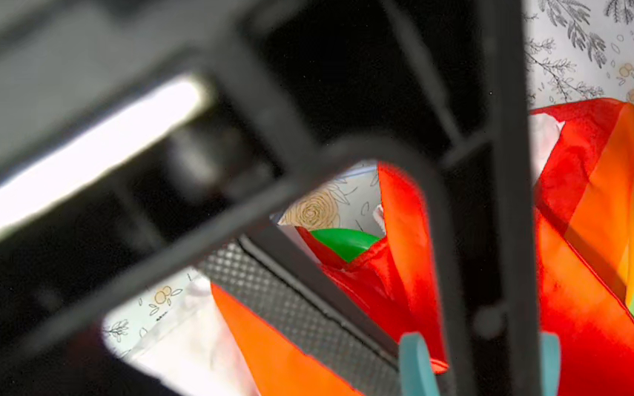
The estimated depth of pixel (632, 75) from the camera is 0.383 meters.
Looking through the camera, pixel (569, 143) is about 0.290 meters away.
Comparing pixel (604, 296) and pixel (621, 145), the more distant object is pixel (621, 145).
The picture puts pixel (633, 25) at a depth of 0.396 meters.
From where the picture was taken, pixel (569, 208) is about 0.269 meters away.
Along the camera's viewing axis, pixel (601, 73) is 0.391 meters out.
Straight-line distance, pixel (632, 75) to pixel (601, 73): 0.028 meters.
